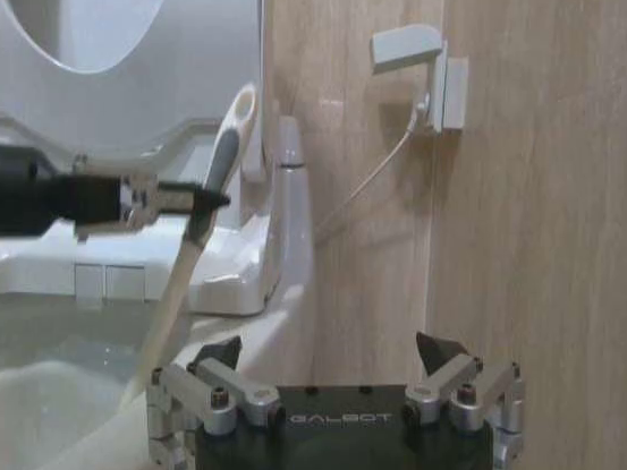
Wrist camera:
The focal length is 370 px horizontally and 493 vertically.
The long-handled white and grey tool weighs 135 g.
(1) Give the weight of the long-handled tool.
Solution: 135 g
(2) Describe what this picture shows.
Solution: A robot gripper marked GALBOT is in the foreground of a bathroom, while another robot arm at the left holds a long-handled white and grey tool by a toilet with its lid up.
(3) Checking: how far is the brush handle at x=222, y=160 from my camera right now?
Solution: 317 millimetres
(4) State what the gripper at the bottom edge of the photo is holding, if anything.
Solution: The gripper at the bottom edge isn't holding anything.
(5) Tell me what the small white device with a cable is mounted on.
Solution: It is mounted on the wood-look wall to the right of the toilet.
